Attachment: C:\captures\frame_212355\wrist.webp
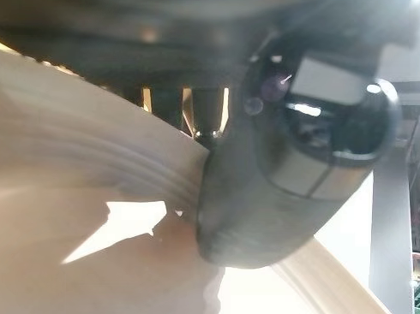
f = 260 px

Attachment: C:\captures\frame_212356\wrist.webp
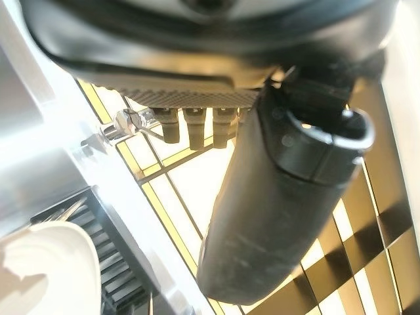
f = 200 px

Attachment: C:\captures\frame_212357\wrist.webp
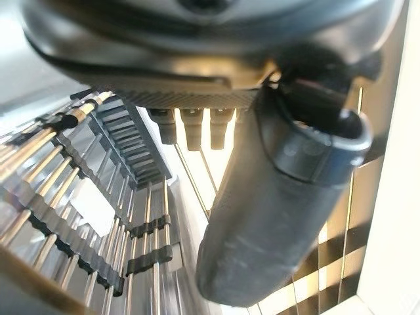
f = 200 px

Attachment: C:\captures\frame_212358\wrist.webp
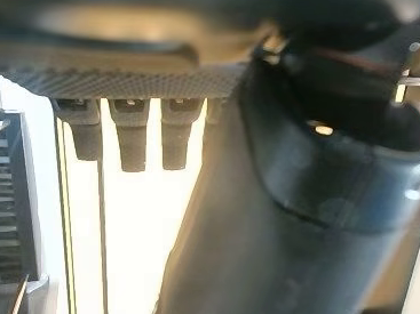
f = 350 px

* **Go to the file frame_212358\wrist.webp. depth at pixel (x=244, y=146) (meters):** 0.05
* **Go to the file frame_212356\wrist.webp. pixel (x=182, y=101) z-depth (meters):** 0.07
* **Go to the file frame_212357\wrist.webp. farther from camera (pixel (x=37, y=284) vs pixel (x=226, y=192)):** pixel (x=37, y=284)
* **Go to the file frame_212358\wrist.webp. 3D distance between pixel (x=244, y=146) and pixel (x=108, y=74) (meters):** 0.04
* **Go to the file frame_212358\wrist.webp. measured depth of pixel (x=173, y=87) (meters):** 0.08
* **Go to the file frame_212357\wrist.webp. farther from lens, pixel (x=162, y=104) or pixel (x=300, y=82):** pixel (x=162, y=104)
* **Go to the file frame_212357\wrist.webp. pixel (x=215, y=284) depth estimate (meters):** 0.07
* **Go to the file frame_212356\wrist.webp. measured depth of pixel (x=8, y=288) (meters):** 0.13
